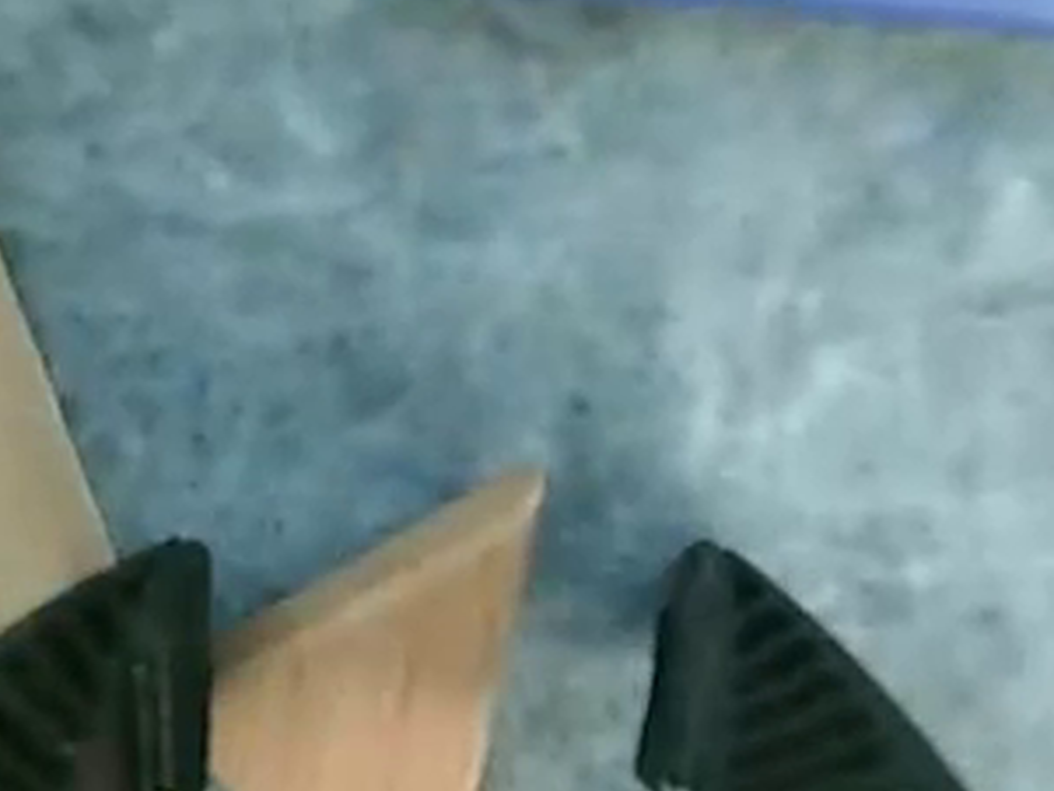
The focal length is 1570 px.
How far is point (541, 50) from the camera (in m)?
0.107
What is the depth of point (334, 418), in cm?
11.7
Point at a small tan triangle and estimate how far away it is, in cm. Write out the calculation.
Location: (358, 687)
Endpoints: (219, 682), (489, 741)
Span in pixels = √((489 − 219)² + (741 − 682)²) = 276 px
Real span ≈ 2.0 cm
Distance from the camera = focal length × real span / span in pixels = 1570 × 2.0 / 276 = 11.4 cm
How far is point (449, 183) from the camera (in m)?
0.111
